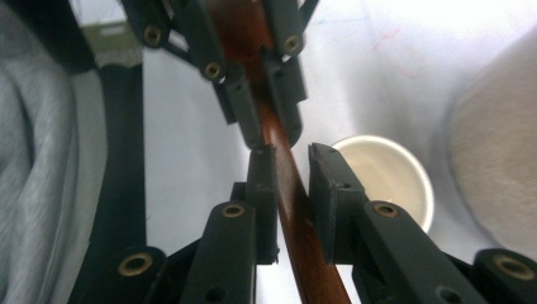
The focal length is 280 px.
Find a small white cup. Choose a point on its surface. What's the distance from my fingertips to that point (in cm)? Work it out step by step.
Where the fingertips would meet: pixel (289, 167), depth ≈ 11.2 cm
Small white cup: pixel (388, 170), depth ≈ 15.4 cm
Forward = object depth - fingertip depth = 15.4 - 11.2 = 4.2 cm
Right of the fingertips ≈ 5.9 cm
Down from the fingertips ≈ 0.4 cm
Distance = √(forward² + right² + down²) = √(4.2² + 5.9² + 0.4²) = 7.3 cm
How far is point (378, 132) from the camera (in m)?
0.222
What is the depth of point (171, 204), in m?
0.198
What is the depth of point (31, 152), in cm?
23.0
